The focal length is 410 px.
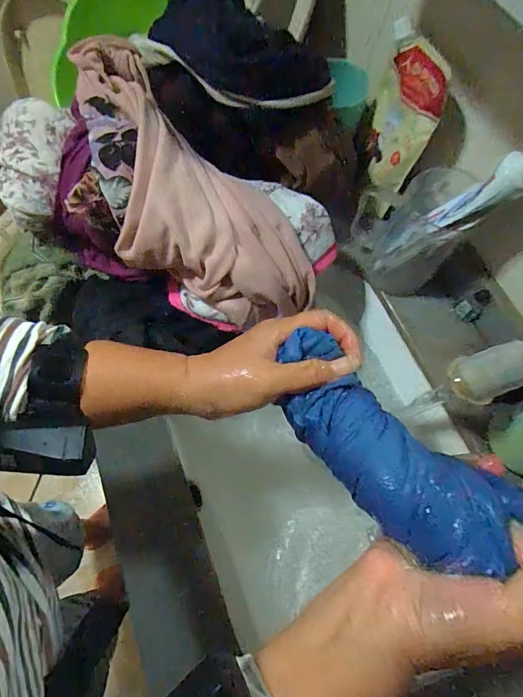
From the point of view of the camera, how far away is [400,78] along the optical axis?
456mm

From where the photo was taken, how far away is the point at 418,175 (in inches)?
18.90

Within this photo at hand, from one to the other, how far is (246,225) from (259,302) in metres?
0.07

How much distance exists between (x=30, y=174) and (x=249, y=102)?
0.721 feet

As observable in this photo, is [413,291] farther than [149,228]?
Yes

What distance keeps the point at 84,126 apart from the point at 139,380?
9.32 inches

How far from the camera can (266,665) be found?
243mm

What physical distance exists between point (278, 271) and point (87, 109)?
0.23 meters

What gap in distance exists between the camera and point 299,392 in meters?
0.29

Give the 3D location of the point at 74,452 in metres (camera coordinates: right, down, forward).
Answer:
(-0.122, 0.065, 0.250)

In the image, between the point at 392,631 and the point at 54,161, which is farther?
the point at 54,161

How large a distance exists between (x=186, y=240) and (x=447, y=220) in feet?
0.81

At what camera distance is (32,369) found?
26.3 centimetres

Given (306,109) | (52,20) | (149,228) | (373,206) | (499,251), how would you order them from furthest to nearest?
(52,20)
(373,206)
(499,251)
(306,109)
(149,228)

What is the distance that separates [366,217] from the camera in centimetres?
52.7

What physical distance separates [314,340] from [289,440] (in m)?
0.30

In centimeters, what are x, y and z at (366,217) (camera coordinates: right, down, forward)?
(12.2, -16.5, 52.6)

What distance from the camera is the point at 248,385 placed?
11.23 inches

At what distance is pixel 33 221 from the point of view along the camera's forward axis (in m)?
0.39

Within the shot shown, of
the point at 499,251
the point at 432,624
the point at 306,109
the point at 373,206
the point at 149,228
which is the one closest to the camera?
the point at 432,624

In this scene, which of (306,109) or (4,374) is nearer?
(4,374)

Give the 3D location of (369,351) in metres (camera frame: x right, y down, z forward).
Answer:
(0.136, 0.000, 0.580)

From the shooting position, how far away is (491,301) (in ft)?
1.62
